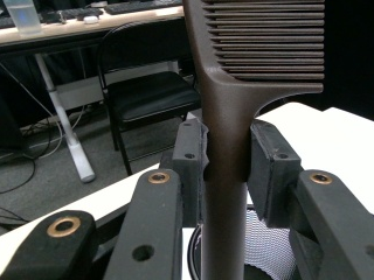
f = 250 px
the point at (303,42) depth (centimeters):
8
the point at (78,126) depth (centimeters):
185
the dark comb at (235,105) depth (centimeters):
9
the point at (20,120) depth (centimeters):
164
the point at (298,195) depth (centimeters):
7
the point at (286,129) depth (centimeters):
48
